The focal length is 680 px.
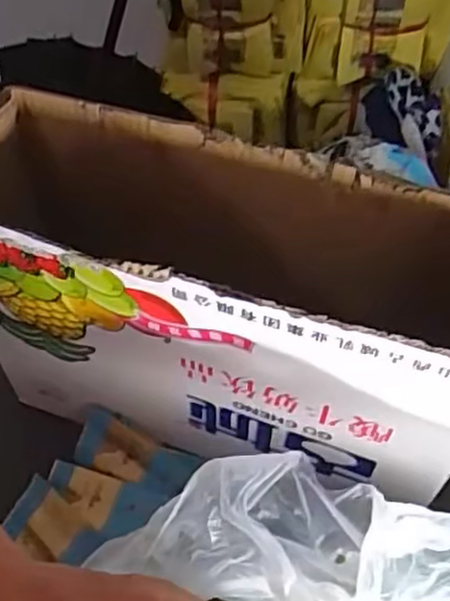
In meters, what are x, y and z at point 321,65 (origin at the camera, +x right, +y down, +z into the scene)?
(0.171, -0.415, 1.251)

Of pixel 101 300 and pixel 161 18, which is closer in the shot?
pixel 101 300

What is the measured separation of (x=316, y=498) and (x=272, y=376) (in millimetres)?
80

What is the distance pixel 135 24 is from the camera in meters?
1.212

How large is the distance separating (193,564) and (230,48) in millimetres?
1043

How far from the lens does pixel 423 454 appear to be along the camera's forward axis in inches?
16.11

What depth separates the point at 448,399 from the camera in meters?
0.359

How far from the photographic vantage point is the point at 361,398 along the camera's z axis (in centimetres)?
39.0

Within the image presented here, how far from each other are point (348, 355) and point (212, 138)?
0.162 m

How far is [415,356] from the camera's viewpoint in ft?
1.114

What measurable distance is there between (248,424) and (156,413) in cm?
8.4

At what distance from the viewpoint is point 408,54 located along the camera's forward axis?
121.2cm

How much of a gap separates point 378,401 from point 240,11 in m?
0.946

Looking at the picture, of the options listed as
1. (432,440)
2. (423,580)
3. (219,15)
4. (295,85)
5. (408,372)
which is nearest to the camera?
(423,580)

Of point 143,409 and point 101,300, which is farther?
point 143,409

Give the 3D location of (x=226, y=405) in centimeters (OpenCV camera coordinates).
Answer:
(0.1, 7.2, 45.8)

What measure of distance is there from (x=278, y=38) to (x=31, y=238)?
0.960 m

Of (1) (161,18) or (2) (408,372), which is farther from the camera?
(1) (161,18)

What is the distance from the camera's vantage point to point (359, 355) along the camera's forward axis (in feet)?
1.164

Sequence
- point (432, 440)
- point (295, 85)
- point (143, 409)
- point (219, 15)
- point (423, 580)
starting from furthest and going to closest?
1. point (295, 85)
2. point (219, 15)
3. point (143, 409)
4. point (432, 440)
5. point (423, 580)

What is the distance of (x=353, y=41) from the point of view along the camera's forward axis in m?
1.193

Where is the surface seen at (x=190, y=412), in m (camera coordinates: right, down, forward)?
(-0.025, 0.081, 0.487)

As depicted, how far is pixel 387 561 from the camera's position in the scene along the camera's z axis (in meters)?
0.311
